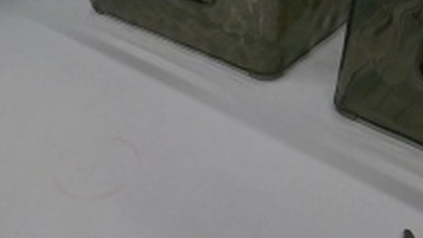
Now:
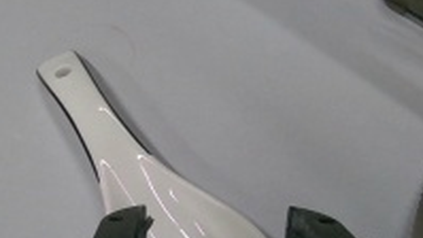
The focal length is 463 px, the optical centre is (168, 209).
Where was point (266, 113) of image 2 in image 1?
[260, 197]
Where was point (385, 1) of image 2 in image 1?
[339, 110]
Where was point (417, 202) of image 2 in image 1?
out of view
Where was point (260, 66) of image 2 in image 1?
[248, 162]
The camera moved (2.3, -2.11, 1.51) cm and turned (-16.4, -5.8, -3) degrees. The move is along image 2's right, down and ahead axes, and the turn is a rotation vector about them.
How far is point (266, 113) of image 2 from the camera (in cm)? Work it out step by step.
Match in image 1: (260, 197)
Lens distortion: small
With the camera's turn undone = (260, 197) rotated by (16.4, 5.8, 3) degrees = (320, 64)
Parallax in x = 320 - 266 = 54 px
Pixels from centre = 320 - 168 = 152 px
Depth = (focal length * move right - pixels from centre * move ahead) / parallax = (463 * 2.3 - 152 * 1.51) / 54 = (1064.9 - 229.52) / 54 = 835.38 / 54 = 15.5 cm
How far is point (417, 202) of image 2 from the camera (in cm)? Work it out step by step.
Match in image 1: out of view, so can't triangulate
Depth: about 13.4 cm
